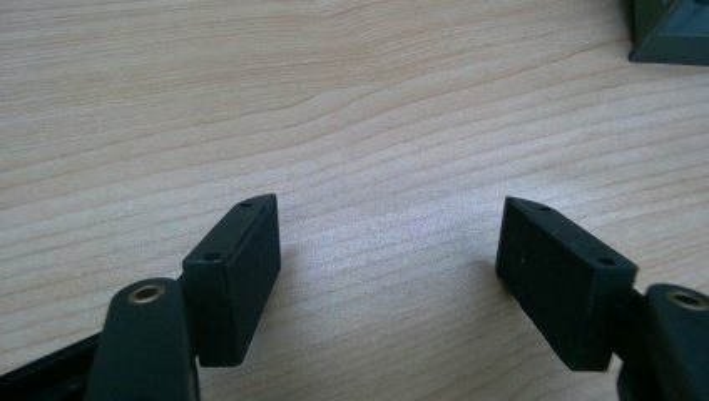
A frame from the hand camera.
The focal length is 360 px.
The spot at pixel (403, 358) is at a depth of 10.0cm.
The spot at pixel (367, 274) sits 11.1cm from the camera.
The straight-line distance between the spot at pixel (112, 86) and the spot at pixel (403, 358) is 15.1cm.
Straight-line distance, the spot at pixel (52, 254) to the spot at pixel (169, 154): 4.7cm.
